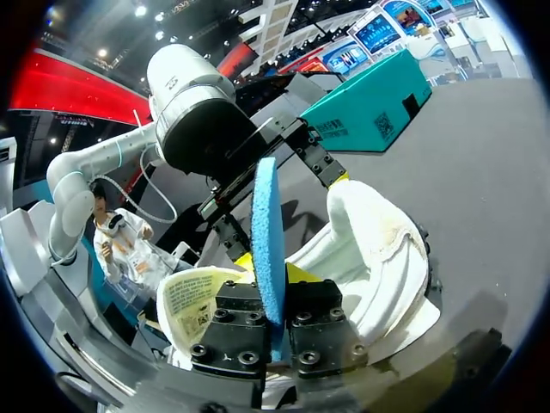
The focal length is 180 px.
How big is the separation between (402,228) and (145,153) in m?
0.715

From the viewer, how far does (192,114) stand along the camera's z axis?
0.099 metres

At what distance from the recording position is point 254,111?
2.368 metres

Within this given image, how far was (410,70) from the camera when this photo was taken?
0.272 metres

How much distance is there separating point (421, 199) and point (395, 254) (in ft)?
0.506

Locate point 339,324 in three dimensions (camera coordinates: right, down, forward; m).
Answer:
(0.026, 0.054, 0.061)

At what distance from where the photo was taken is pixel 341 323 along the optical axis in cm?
6.1

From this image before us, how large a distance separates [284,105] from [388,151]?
2414mm

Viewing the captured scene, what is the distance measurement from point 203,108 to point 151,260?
1.292 metres

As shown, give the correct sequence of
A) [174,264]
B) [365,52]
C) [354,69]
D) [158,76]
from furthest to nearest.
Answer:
[354,69] → [365,52] → [174,264] → [158,76]

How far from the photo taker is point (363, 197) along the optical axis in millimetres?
85

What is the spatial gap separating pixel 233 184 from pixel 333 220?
100mm

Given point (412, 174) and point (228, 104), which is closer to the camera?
point (228, 104)

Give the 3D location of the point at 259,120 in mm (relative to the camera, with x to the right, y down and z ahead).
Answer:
(-274, -1069, 2362)

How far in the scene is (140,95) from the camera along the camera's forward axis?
3974 mm

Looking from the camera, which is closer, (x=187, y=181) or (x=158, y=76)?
(x=158, y=76)

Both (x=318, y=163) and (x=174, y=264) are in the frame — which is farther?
(x=174, y=264)

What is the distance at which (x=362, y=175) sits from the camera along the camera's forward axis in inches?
12.23

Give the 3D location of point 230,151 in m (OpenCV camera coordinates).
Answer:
(-0.043, -0.042, 0.154)

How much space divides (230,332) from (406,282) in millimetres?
82

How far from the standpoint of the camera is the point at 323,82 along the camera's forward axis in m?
2.378

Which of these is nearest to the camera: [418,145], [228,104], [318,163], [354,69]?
[228,104]

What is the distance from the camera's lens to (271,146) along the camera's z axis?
153mm
